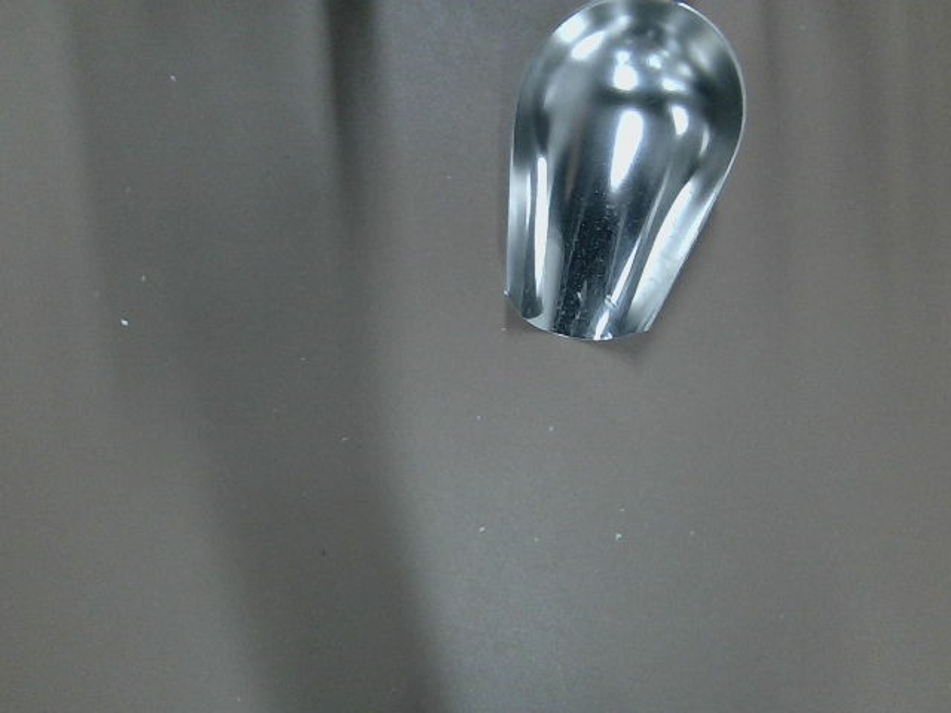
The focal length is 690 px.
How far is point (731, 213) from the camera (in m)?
0.331
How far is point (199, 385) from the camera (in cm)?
33.4
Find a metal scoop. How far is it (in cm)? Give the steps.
Pixel: (632, 107)
Opposite edges: (513, 152), (722, 184)
Size in pixels = sqrt((722 - 513)^2 + (184 - 152)^2) = 211 px
True size ≈ 9.3 cm
Distance from the camera = focal length * true size / size in pixels = 690 * 9.3 / 211 = 30.4 cm
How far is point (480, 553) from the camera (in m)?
0.341
